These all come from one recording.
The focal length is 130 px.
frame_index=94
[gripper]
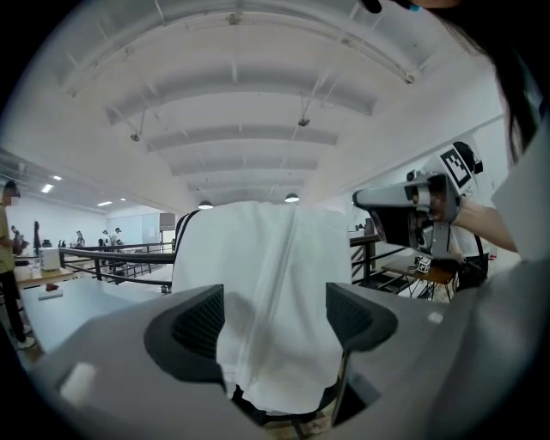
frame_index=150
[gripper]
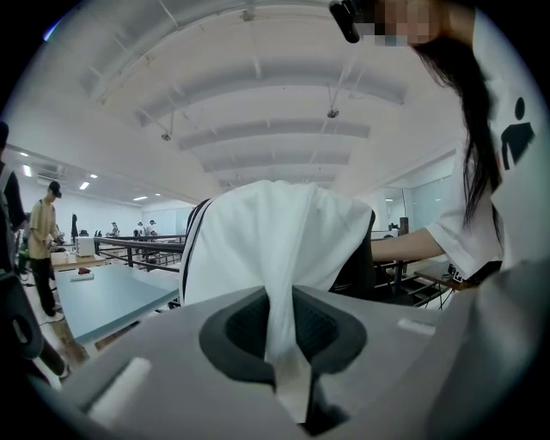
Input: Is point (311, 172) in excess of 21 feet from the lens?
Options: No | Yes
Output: No
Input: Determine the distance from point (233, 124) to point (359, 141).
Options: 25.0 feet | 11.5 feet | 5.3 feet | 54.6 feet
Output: 11.5 feet
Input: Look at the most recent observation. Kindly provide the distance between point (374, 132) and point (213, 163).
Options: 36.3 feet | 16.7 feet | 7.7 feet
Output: 16.7 feet
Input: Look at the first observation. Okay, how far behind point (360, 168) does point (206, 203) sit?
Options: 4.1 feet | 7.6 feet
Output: 4.1 feet
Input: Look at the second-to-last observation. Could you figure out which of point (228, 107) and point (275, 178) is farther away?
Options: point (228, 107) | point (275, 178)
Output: point (275, 178)
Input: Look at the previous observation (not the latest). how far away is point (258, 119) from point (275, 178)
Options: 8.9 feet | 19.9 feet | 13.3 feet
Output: 8.9 feet
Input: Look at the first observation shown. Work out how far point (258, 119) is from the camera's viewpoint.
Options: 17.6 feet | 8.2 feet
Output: 8.2 feet
